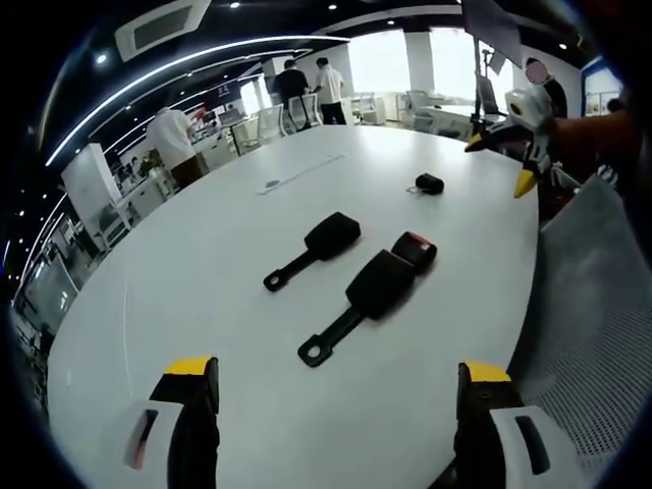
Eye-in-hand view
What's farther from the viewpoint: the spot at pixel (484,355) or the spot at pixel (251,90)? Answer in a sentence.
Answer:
That would be the spot at pixel (251,90).
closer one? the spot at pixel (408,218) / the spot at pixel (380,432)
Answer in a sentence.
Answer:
The nearer one is the spot at pixel (380,432).
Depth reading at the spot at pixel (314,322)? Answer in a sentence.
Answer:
I'd say 9.3 inches.
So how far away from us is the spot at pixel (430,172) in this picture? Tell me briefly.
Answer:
Somewhere near 17.8 inches.
